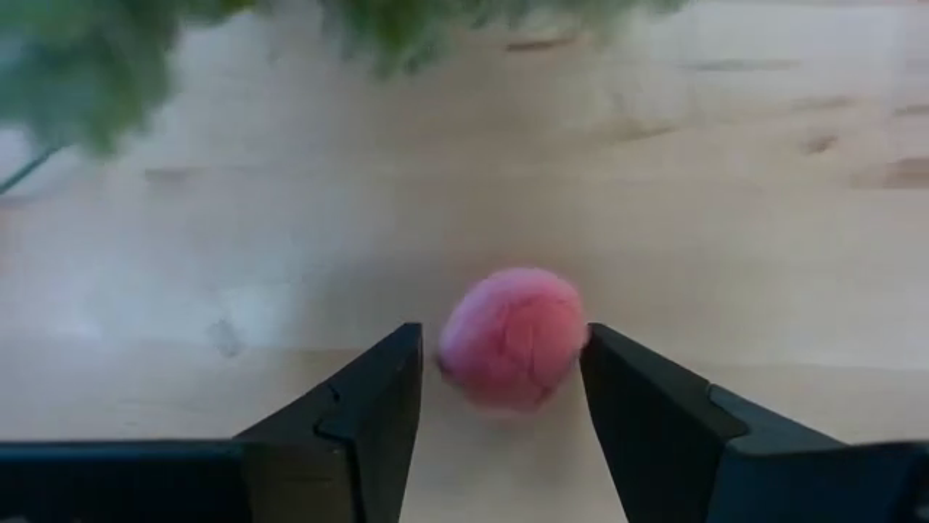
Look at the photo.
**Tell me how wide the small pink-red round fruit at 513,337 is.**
Around 3.0 cm across.

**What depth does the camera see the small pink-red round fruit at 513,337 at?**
Estimated at 10.3 cm.

